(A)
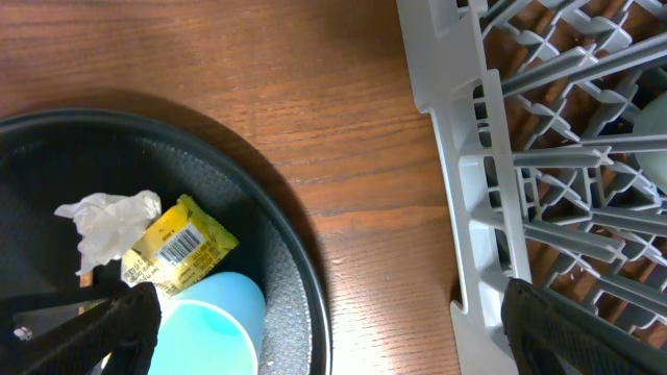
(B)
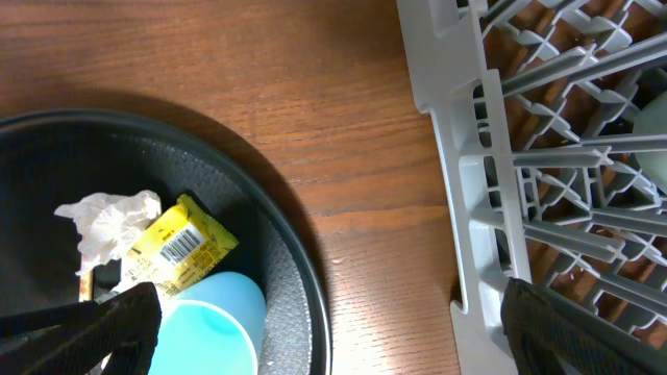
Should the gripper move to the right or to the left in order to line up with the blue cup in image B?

left

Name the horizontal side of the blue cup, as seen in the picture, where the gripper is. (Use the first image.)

right

